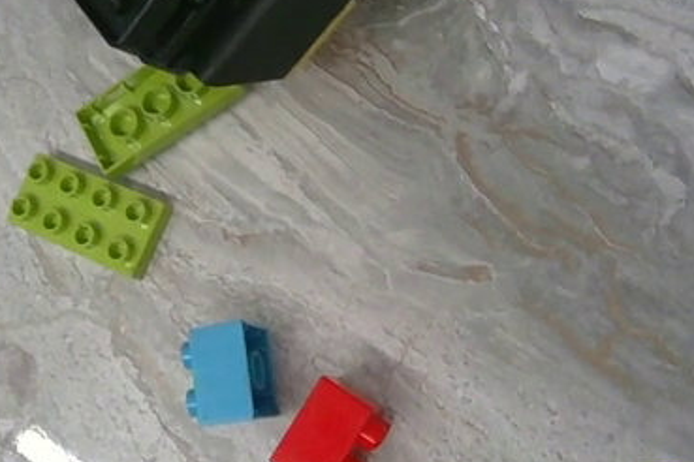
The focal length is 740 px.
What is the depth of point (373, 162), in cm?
27.0
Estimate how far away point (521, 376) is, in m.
0.240
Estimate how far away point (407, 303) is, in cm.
25.6
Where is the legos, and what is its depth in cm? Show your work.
Location: (91, 211)
Edge pixels: (72, 251), (107, 176)
Apparent size = sqrt((107 - 72)^2 + (251 - 176)^2) = 83 px
Actual size ≈ 3.3 cm
Distance = focal length * actual size / apparent size = 740 * 3.3 / 83 = 29.4 cm
